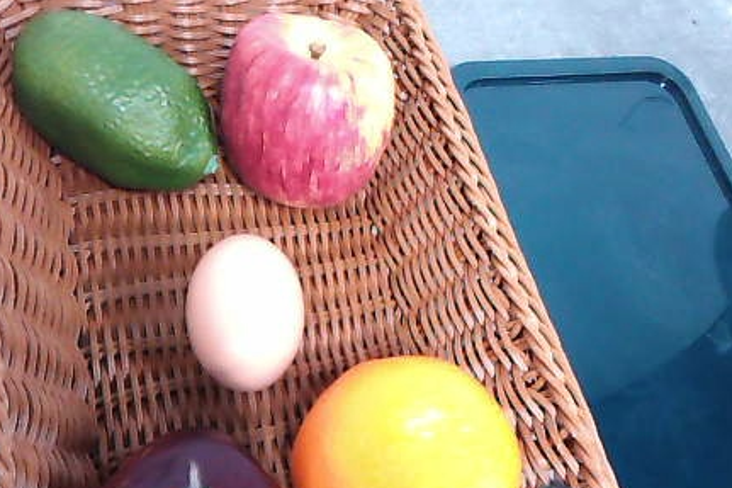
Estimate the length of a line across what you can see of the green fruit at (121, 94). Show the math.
Actual size ~ 5.4 cm
Edge pixels: (81, 162), (152, 44)
Apparent size = sqrt((152 - 81)**2 + (162 - 44)**2) = 138 px
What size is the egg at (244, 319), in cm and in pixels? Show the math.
Actual size ~ 5.8 cm
Edge pixels: (244, 235), (244, 390)
Apparent size = 390 - 235 = 155 px
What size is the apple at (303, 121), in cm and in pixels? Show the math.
Actual size ~ 7.4 cm
Edge pixels: (287, 202), (324, 19)
Apparent size = sqrt((324 - 287)**2 + (202 - 19)**2) = 187 px
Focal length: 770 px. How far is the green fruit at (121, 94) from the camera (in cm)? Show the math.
Depth = focal length * actual size / apparent size = 770 * 5.4 / 138 = 30.1 cm
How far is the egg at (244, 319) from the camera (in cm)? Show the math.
Depth = focal length * actual size / apparent size = 770 * 5.8 / 155 = 28.8 cm
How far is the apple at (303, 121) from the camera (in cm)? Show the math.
Depth = focal length * actual size / apparent size = 770 * 7.4 / 187 = 30.5 cm
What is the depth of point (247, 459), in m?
0.232
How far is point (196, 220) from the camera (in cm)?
33.2
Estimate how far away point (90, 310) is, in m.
0.302
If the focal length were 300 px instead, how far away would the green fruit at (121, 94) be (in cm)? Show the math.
Depth = focal length * actual size / apparent size = 300 * 5.4 / 138 = 11.7 cm
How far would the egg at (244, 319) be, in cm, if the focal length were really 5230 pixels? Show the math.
Depth = focal length * actual size / apparent size = 5230 * 5.8 / 155 = 195.7 cm
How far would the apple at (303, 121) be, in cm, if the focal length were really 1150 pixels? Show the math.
Depth = focal length * actual size / apparent size = 1150 * 7.4 / 187 = 45.5 cm
